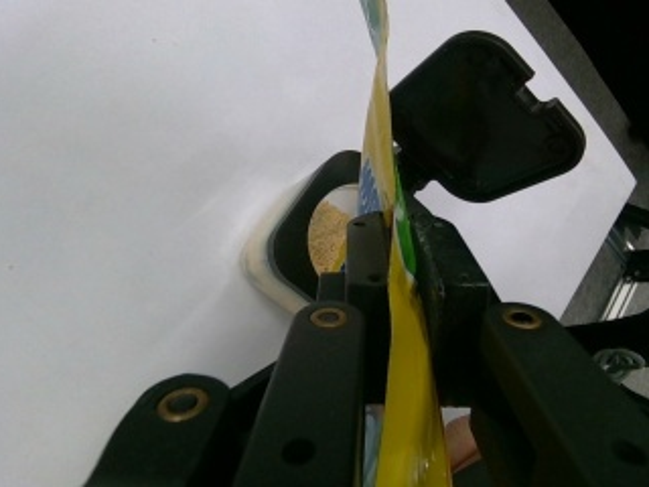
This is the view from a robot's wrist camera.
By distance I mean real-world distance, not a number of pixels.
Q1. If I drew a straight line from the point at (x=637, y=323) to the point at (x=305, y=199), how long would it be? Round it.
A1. 42 cm

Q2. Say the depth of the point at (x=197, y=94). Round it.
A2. 27 cm

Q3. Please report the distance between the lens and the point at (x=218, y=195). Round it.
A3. 27 cm

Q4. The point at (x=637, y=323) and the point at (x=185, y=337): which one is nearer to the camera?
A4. the point at (x=185, y=337)

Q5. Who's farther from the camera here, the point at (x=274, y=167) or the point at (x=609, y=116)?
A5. the point at (x=609, y=116)

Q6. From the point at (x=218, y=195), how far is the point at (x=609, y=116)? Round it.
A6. 151 cm

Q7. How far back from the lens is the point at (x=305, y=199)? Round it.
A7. 21 cm

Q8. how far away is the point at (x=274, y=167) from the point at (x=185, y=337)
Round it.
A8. 12 cm

